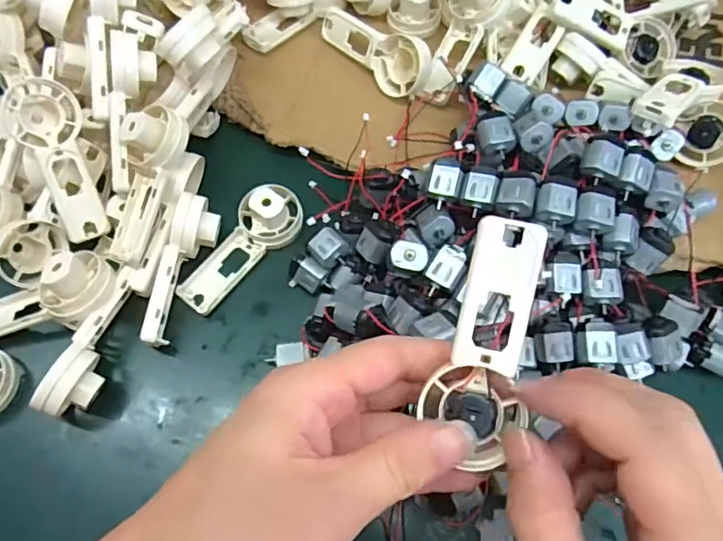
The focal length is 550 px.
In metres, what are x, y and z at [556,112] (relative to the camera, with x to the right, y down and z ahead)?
(0.117, -0.095, 0.334)

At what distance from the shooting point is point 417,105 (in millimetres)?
377

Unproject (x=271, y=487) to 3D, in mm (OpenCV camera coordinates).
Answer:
(-30, 71, 183)

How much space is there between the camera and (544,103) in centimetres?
33.5

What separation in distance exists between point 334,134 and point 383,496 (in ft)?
0.835

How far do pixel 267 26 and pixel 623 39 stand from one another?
0.247 metres

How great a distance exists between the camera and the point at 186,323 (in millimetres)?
334

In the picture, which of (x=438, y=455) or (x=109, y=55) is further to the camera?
(x=109, y=55)

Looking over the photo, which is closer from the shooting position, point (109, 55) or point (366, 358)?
point (366, 358)

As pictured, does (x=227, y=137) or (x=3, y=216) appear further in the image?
(x=227, y=137)

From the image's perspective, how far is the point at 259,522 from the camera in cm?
18.1

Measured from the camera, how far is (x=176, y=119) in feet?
1.030

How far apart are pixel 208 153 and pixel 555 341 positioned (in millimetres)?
254

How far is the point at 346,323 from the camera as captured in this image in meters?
0.282

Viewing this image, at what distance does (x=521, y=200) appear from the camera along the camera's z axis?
293 mm

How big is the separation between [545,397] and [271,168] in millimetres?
257

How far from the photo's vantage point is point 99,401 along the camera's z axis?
0.333m

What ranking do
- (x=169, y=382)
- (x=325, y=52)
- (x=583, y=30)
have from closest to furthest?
(x=169, y=382) → (x=583, y=30) → (x=325, y=52)

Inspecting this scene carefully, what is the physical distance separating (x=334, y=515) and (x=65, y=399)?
0.571ft

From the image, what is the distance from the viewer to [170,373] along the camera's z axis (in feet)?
1.057

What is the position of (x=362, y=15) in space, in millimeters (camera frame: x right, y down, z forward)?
(0, -194, 416)

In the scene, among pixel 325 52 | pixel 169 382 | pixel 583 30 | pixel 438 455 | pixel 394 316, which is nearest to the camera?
pixel 438 455

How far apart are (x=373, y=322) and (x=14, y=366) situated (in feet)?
0.682
